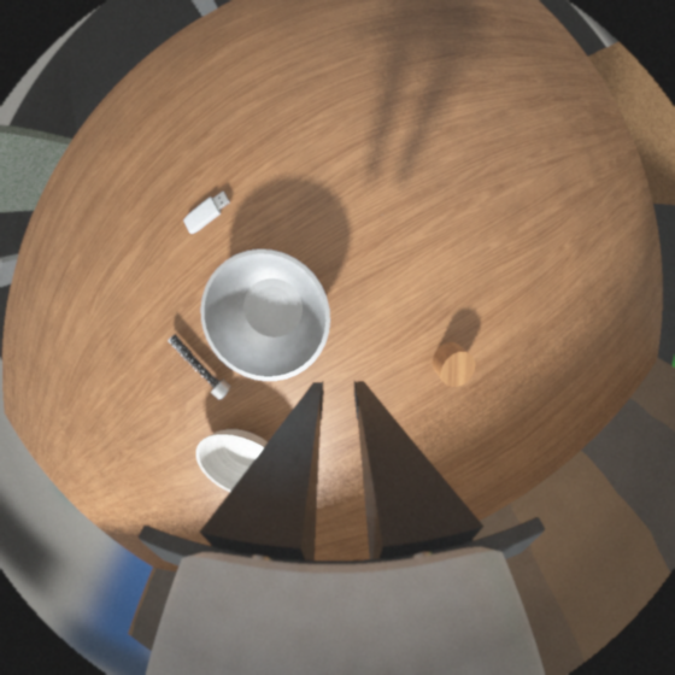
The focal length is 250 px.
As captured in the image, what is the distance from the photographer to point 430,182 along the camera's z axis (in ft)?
0.590

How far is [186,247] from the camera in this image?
0.637 ft

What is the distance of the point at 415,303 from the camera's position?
216mm

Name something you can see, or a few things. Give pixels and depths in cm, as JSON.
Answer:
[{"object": "bowl", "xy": [265, 315], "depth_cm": 21.3}, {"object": "cylinder", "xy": [453, 364], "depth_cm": 21.0}, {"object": "plug", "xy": [206, 212], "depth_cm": 17.8}, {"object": "bolt", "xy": [192, 358], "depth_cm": 21.9}]

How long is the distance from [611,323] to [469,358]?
0.304 meters

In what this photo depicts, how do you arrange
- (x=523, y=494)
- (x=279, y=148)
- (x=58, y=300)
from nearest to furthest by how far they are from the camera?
(x=279, y=148)
(x=58, y=300)
(x=523, y=494)

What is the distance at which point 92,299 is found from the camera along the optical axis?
0.670 feet

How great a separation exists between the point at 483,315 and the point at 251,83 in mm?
319

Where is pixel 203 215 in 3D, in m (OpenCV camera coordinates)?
(-0.114, -0.104, 0.178)

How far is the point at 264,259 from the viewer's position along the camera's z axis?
179 millimetres

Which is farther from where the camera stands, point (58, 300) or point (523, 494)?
point (523, 494)

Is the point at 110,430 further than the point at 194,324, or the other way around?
the point at 110,430

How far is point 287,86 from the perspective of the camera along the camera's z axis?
14.5 centimetres

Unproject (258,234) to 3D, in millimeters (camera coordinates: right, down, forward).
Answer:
(-66, -86, 194)

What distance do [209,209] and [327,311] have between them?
0.445 feet

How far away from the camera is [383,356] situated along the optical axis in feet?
0.762

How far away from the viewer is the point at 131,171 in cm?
16.1

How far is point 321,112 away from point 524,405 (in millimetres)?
396
